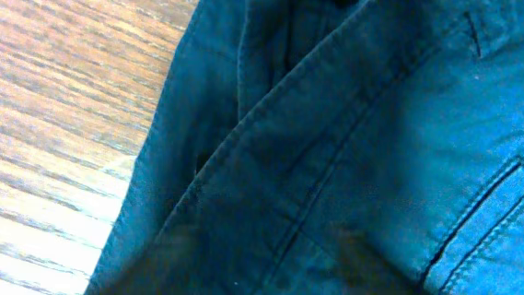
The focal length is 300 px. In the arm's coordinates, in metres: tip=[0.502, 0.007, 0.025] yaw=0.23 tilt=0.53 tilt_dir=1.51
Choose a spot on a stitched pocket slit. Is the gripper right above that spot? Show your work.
Stitched pocket slit: pixel (483, 212)
Spot straight below the gripper: (249, 212)
Error right in the picture ≈ 0.111 m
Error up in the picture ≈ -0.002 m
Picture right, in the arm's axes = (cos(yaw), sin(yaw)) = (cos(0.23), sin(0.23)) = (0.974, 0.228)
Picture up, in the arm's axes = (-sin(yaw), cos(yaw)) = (-0.228, 0.974)
Move = error right × picture right + error up × picture up = 0.111 × (0.974, 0.228) + (-0.002) × (-0.228, 0.974) = (0.109, 0.023) m
Target = tip + move = (0.502, 0.007) + (0.109, 0.023) = (0.611, 0.030) m
Distance to move = √(0.109² + 0.023²) = 0.111 m
Lined up (within 0.02 m)? 0.111 ≥ 0.02, so no
